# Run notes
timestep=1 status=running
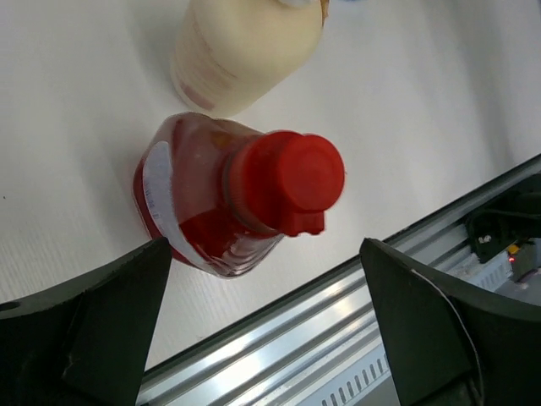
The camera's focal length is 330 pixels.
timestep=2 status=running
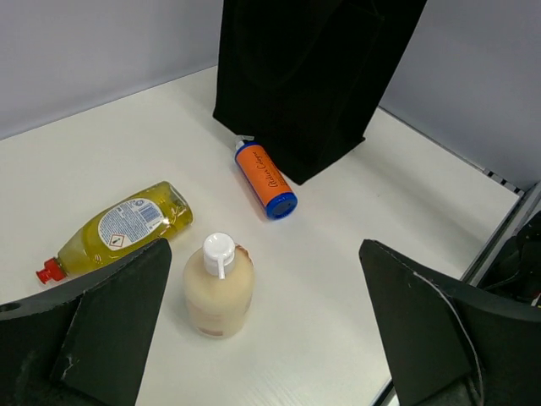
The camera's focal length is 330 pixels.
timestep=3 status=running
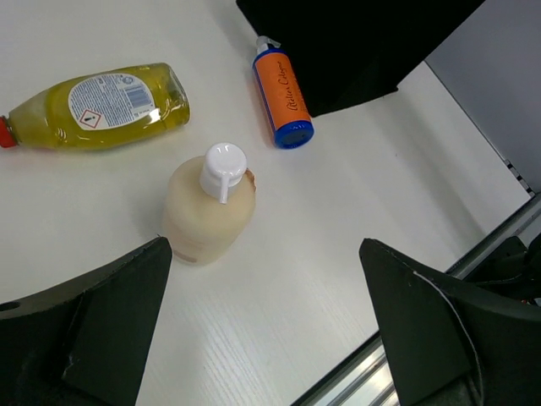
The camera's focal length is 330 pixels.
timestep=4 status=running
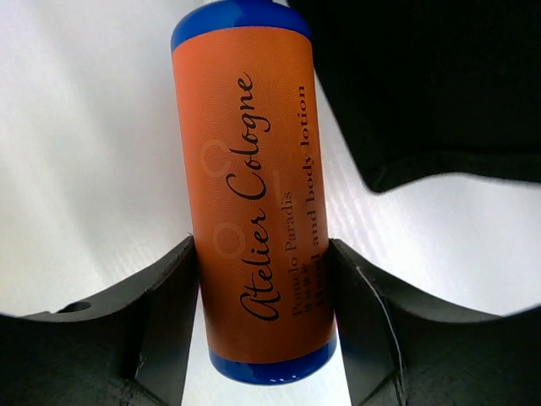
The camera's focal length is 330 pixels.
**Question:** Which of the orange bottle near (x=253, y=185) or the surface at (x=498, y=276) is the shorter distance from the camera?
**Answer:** The orange bottle near (x=253, y=185) sits closer.

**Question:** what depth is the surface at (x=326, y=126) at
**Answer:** Its depth is about 16.8 cm.

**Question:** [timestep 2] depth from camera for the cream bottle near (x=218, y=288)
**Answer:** Around 32.9 cm.

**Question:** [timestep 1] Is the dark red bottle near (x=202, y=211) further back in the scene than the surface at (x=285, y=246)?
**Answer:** no

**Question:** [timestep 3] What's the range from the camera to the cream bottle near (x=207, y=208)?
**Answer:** That's 26.1 cm.

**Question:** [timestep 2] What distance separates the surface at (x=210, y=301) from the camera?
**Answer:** I'd say 33.1 cm.

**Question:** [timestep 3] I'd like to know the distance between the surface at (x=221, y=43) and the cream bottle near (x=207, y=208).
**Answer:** It comes to 35.8 cm.

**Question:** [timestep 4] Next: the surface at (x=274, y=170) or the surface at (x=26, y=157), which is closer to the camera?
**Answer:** The nearer one is the surface at (x=274, y=170).

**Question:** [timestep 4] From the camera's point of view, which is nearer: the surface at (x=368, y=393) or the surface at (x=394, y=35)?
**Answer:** The surface at (x=368, y=393) is in front.

